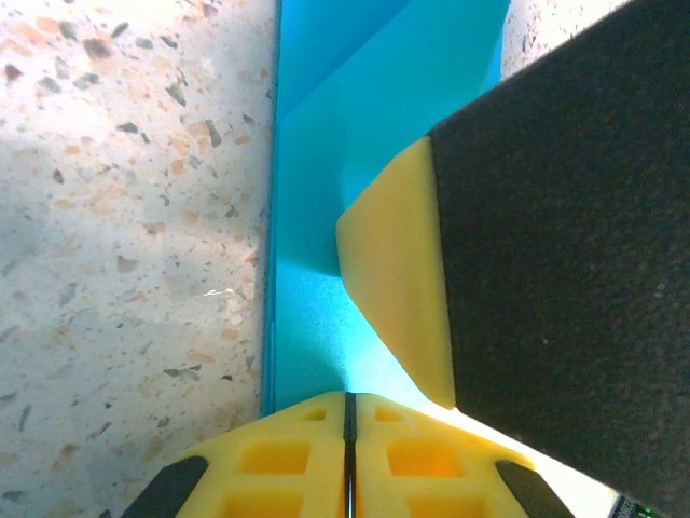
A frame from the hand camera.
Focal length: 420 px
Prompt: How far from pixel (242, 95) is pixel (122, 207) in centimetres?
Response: Around 3.0 centimeters

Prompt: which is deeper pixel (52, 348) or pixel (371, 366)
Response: Pixel (371, 366)

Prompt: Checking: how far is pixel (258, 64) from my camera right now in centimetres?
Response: Around 8.1 centimeters

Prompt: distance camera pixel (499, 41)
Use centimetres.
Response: Around 13.9 centimeters

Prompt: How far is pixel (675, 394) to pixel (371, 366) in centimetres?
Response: Around 7.5 centimeters

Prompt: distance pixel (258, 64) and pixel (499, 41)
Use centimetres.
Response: Around 9.6 centimeters

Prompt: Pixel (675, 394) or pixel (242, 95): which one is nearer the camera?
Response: Pixel (675, 394)

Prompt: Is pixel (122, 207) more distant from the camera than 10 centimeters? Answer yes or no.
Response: No

